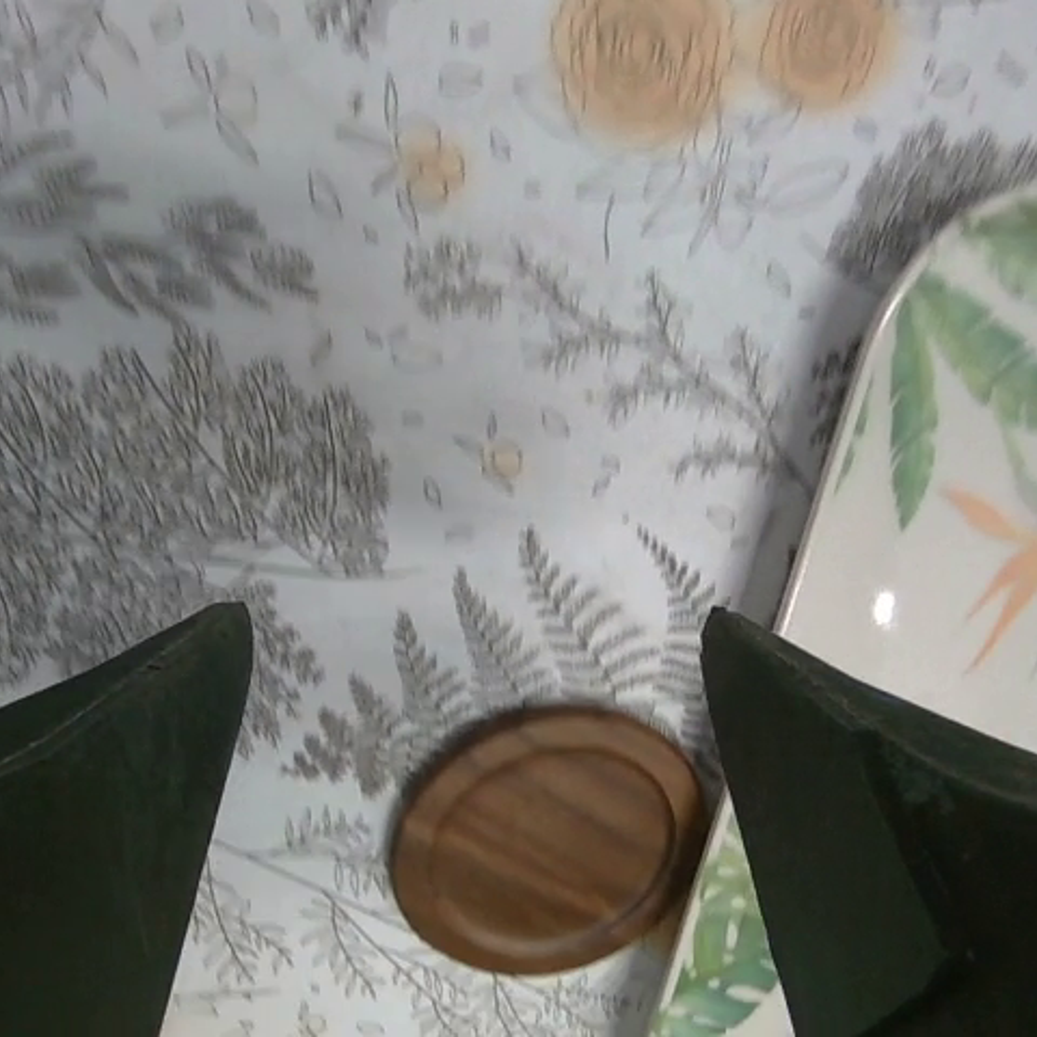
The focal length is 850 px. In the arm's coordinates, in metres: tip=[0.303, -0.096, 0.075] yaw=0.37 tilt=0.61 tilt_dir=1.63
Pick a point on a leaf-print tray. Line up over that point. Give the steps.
Leaf-print tray: pixel (992, 571)
Spot straight below the gripper: (429, 530)
Offset right in the picture: about 0.154 m
Offset up in the picture: about -0.019 m
Picture right, in the arm's axes = (cos(yaw), sin(yaw)) = (cos(0.37), sin(0.37)) = (0.932, 0.362)
Picture up, in the arm's axes = (-sin(yaw), cos(yaw)) = (-0.362, 0.932)
Move = offset right * picture right + offset up * picture up = 0.154 * (0.932, 0.362) + (-0.019) * (-0.362, 0.932) = (0.150, 0.038) m
Goal = tip + move = (0.303, -0.096) + (0.150, 0.038) = (0.453, -0.058) m
Length of the move = sqrt(0.150^2 + 0.038^2) = 0.155 m
Lined up to begin with (within 0.02 m)? 0.155 >= 0.02, so no
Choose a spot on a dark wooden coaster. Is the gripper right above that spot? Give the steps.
Dark wooden coaster: pixel (547, 843)
Spot straight below the gripper: (429, 530)
Offset right in the picture: about 0.031 m
Offset up in the picture: about -0.092 m
Picture right, in the arm's axes = (cos(yaw), sin(yaw)) = (cos(0.37), sin(0.37)) = (0.932, 0.362)
Picture up, in the arm's axes = (-sin(yaw), cos(yaw)) = (-0.362, 0.932)
Move = offset right * picture right + offset up * picture up = 0.031 * (0.932, 0.362) + (-0.092) * (-0.362, 0.932) = (0.062, -0.075) m
Goal = tip + move = (0.303, -0.096) + (0.062, -0.075) = (0.365, -0.171) m
Length of the move = sqrt(0.062^2 + (-0.075)^2) = 0.097 m
Lined up (within 0.02 m)? 0.097 >= 0.02, so no
